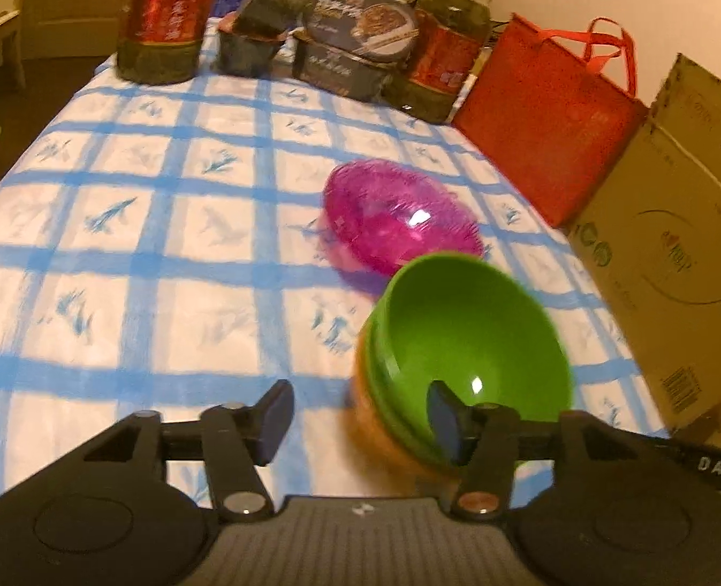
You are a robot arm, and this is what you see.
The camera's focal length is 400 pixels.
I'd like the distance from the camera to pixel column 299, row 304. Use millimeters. 360 mm
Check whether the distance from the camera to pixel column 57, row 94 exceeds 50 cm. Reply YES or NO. YES
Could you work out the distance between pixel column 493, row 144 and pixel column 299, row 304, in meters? 0.574 m
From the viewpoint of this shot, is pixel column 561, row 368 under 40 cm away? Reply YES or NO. YES
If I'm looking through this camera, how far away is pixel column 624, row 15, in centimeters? 97.1 cm
